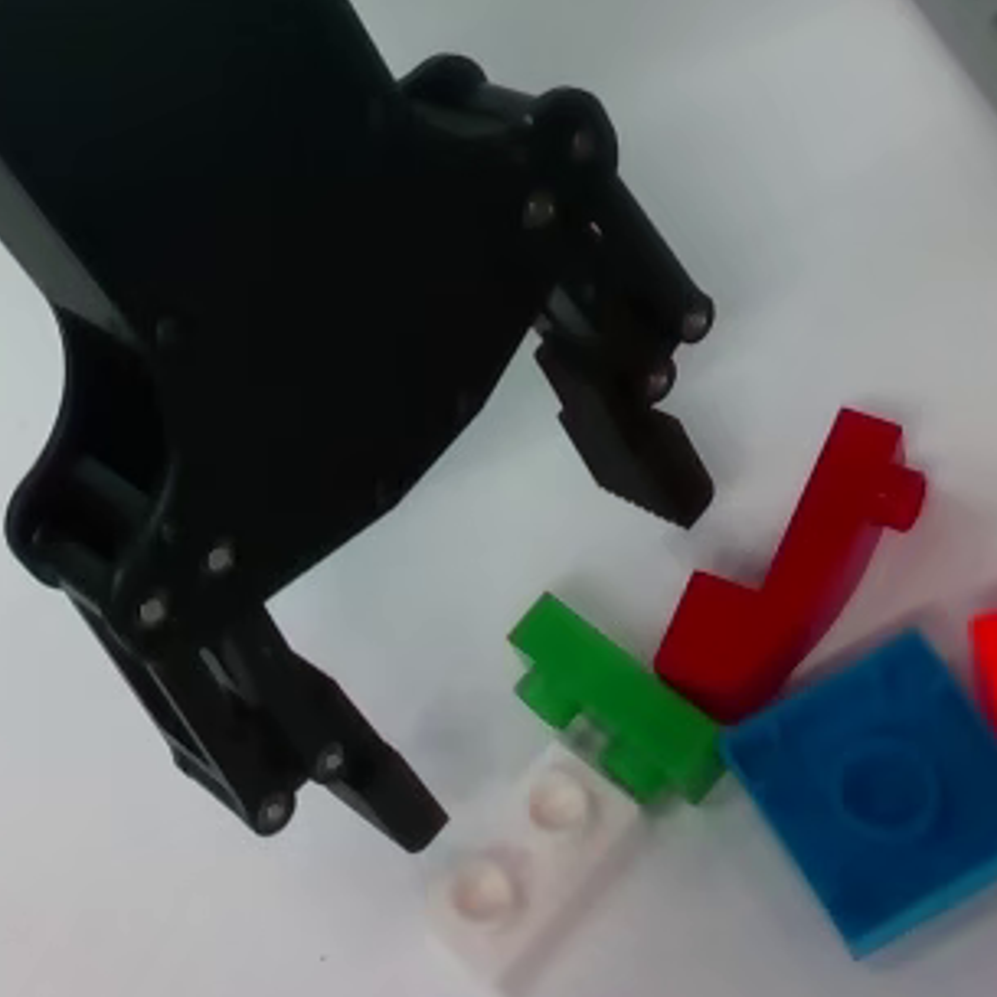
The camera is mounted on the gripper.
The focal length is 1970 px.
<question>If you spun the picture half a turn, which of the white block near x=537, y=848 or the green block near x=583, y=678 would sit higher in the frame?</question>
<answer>the white block</answer>
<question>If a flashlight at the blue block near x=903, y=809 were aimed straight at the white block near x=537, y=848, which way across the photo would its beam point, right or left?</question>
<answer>left</answer>
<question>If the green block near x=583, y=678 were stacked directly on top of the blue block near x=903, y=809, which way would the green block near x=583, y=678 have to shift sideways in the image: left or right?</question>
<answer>right</answer>
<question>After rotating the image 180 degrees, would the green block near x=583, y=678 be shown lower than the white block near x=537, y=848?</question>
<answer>yes</answer>
